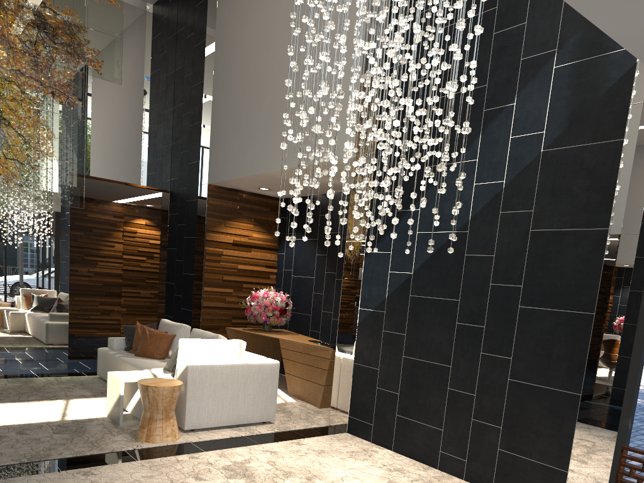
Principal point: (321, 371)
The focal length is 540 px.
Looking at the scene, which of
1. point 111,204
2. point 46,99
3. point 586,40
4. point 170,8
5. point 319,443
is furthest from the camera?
point 111,204

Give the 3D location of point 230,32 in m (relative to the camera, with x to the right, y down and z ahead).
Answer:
(-1.23, -4.55, 7.26)

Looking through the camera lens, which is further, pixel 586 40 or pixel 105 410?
pixel 105 410

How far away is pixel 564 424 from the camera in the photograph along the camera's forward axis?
3833 millimetres

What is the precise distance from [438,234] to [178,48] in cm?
638

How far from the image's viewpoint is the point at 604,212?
357cm

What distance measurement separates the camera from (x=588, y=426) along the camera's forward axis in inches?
146

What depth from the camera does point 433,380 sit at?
4.74 meters

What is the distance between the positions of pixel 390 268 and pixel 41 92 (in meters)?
5.15

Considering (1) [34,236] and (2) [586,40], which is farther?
(1) [34,236]

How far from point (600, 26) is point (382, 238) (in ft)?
9.12

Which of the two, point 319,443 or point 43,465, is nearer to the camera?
point 43,465

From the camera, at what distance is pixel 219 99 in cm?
754

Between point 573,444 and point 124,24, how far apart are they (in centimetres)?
853

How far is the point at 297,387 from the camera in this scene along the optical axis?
7.16 metres

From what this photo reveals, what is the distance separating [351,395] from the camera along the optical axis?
5.58 metres

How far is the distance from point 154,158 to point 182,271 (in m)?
1.87

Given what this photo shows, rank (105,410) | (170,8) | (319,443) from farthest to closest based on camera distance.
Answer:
1. (170,8)
2. (105,410)
3. (319,443)

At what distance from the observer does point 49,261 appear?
8.02 metres

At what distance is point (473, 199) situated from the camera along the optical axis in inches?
172

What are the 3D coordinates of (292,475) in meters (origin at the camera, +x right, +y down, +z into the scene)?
(-0.24, 0.82, 4.27)

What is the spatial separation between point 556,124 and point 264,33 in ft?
14.4

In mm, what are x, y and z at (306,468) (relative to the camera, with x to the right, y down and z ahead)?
(-127, 794, 4467)
